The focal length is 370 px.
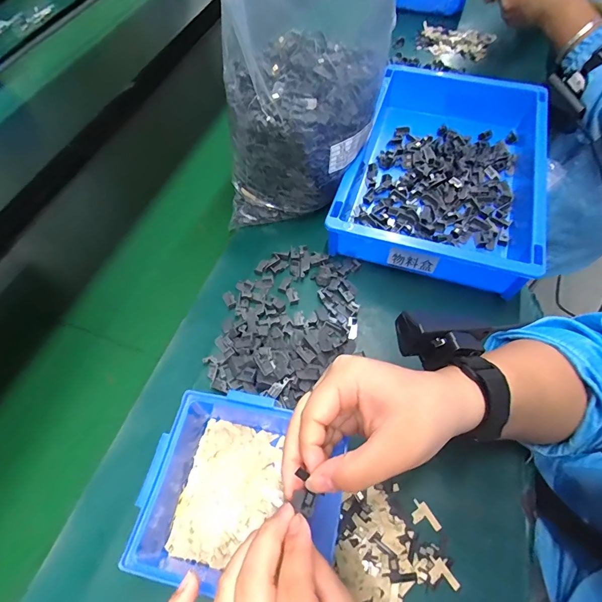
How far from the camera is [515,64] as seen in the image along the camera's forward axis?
0.66 meters

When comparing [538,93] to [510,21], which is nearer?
[538,93]

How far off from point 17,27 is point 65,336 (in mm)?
888

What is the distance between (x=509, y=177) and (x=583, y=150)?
0.648ft

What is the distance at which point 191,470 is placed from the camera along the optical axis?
1.040ft

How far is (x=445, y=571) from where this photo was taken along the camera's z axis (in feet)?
0.93

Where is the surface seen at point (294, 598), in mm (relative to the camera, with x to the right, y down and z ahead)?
(-3, 136, 168)

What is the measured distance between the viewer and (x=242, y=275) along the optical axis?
0.42 meters

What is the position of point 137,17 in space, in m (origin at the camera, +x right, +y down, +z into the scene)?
(-0.336, -0.582, 0.758)

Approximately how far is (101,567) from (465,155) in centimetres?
57.6

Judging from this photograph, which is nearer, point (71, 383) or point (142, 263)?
point (71, 383)

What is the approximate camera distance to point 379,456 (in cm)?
20.6

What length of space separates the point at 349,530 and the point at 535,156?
45.4 cm

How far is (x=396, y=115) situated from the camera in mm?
555

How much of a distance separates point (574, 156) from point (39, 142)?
97.3 cm

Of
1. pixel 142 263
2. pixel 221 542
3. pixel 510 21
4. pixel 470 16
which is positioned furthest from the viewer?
pixel 470 16

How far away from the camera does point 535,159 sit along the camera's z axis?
0.44 m

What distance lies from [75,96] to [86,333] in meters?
0.63

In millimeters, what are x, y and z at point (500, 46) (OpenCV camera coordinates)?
(354, -453, 656)

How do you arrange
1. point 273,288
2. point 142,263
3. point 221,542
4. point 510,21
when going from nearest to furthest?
point 221,542
point 273,288
point 142,263
point 510,21

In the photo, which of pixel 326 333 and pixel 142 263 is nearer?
pixel 326 333

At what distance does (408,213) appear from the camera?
17.38 inches

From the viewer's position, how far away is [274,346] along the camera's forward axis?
0.37 meters
